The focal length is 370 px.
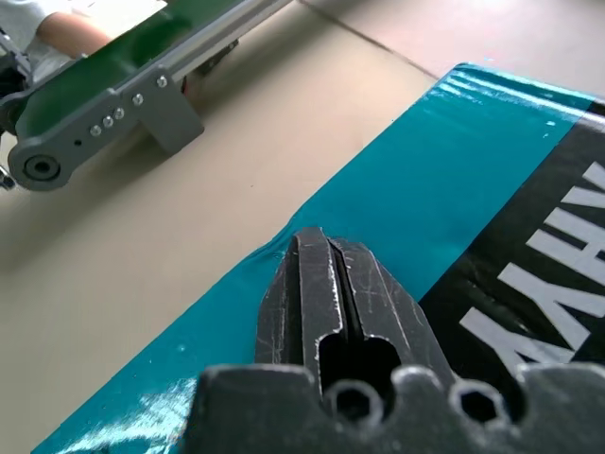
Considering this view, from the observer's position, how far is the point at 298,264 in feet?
0.244

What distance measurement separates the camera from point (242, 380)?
57 mm

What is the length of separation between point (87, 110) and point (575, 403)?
0.835 feet

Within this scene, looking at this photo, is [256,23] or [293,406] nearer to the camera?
[293,406]

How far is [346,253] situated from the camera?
0.260ft

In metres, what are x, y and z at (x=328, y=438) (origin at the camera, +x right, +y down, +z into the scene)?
(0.004, 0.029, 0.051)

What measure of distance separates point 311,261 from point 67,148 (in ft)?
0.700

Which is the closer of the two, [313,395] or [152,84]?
[313,395]

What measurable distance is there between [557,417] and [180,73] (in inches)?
9.96

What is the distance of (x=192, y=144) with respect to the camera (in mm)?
256

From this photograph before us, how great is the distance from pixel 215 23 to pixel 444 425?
259mm

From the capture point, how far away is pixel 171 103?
9.48 inches

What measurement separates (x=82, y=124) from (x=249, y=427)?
229 millimetres

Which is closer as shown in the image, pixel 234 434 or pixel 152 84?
pixel 234 434

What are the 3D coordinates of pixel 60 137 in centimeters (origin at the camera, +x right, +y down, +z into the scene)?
(-14.1, -5.3, 22.0)

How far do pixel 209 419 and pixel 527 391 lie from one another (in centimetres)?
4.9

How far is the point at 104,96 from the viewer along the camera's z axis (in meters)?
0.223

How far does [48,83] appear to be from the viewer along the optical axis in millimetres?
259

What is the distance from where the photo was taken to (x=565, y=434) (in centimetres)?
5.1

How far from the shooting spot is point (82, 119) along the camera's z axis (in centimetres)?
22.1

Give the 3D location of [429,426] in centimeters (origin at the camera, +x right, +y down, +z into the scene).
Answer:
(2.0, 3.0, 5.5)
